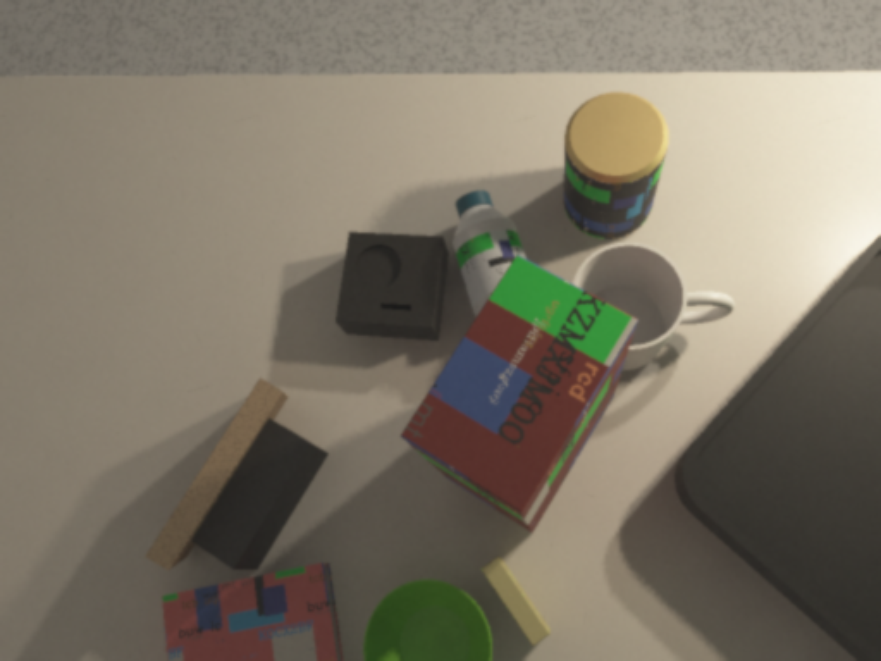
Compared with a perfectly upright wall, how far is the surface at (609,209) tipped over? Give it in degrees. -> 0°
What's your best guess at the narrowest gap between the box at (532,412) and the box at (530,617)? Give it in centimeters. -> 2.8 centimeters
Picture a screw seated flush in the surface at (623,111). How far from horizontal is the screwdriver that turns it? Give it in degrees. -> 90°
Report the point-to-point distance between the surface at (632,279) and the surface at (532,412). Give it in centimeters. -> 25.0 centimeters
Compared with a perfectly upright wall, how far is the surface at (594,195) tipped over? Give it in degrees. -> 0°
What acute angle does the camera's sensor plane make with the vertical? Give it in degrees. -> 72°
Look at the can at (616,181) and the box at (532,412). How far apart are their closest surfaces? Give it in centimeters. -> 10.9 centimeters
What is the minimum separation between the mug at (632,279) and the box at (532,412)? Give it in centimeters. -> 1.4 centimeters
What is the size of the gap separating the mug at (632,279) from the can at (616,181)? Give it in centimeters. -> 3.4 centimeters
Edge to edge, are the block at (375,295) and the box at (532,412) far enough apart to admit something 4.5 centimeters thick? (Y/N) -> Y
